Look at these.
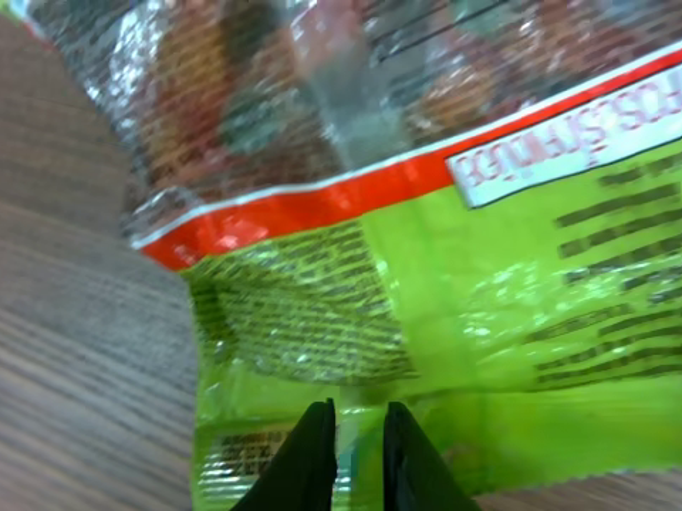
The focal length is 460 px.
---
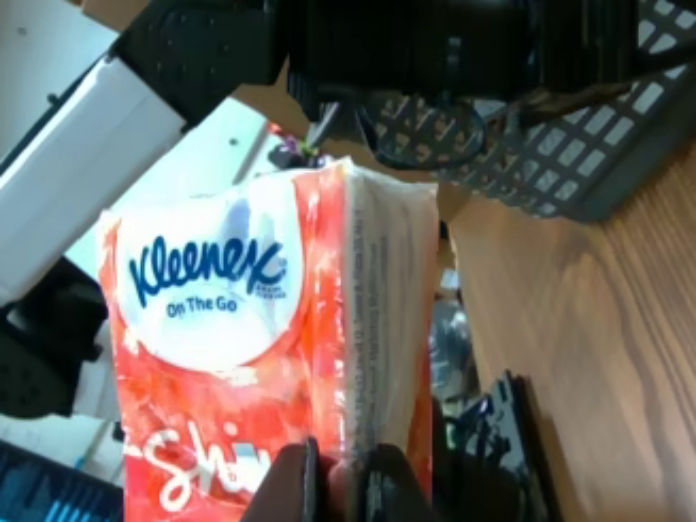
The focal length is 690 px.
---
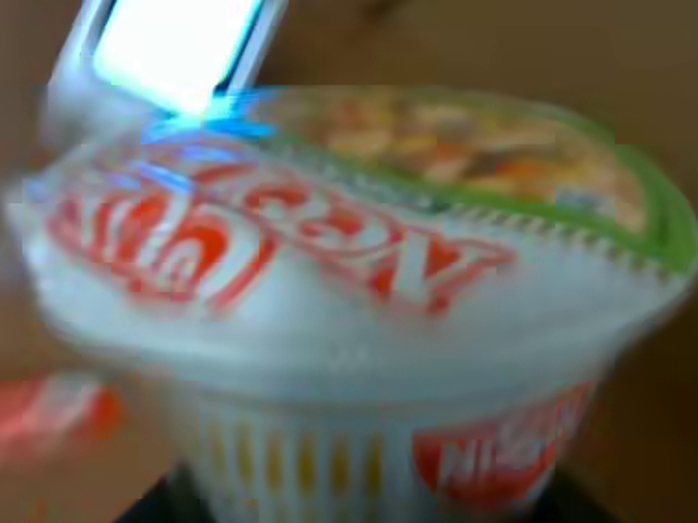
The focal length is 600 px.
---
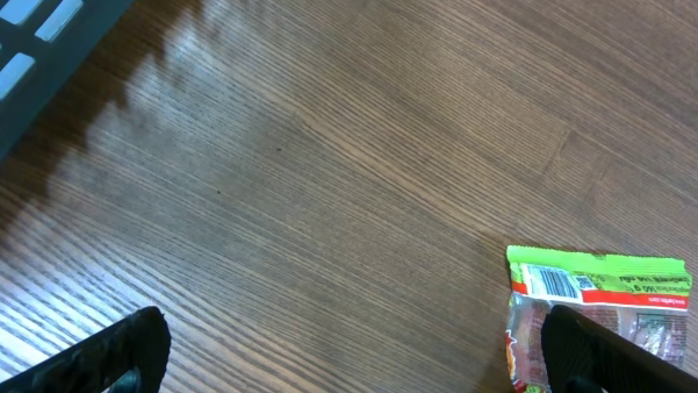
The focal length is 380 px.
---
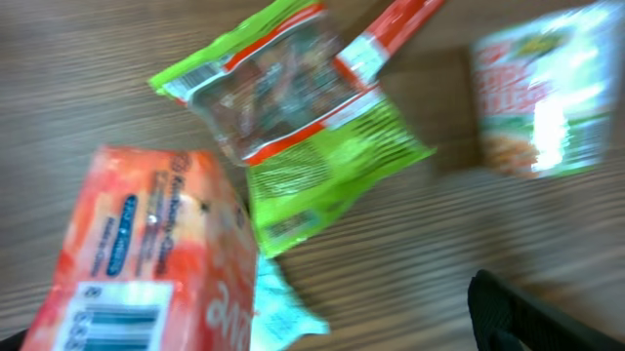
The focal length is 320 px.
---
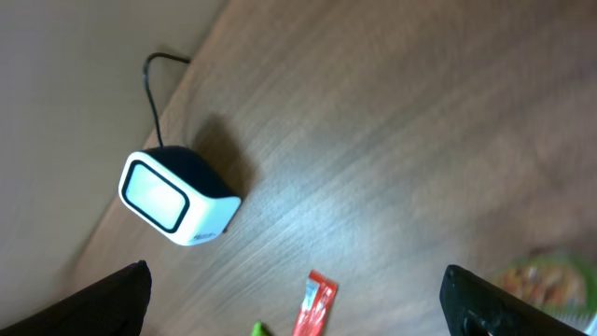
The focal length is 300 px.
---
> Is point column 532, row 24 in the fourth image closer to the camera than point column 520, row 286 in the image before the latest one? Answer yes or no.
yes
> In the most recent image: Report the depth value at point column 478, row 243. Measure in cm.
24.7
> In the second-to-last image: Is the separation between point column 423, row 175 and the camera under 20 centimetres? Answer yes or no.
no
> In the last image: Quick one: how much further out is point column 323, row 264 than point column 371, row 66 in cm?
6.1
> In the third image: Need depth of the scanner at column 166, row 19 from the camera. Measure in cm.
31.1
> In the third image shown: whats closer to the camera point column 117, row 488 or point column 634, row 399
point column 117, row 488
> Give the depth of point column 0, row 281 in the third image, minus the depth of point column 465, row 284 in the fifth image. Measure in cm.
4.5
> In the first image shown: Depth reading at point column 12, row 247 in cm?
15.8
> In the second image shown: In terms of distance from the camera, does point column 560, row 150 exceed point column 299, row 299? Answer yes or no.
yes
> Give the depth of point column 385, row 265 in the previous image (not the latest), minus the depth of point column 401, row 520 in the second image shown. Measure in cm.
19.9
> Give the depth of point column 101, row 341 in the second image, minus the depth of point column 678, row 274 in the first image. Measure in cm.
38.7
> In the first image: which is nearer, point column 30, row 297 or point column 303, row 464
point column 303, row 464
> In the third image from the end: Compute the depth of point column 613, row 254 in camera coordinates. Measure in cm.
25.9
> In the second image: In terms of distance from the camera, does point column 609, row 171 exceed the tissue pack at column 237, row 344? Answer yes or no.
yes
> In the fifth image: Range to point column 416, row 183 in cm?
27.0
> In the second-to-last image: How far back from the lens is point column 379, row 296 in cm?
27.2
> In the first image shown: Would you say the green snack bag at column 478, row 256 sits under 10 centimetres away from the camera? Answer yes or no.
yes
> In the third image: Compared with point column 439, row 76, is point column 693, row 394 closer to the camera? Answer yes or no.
no
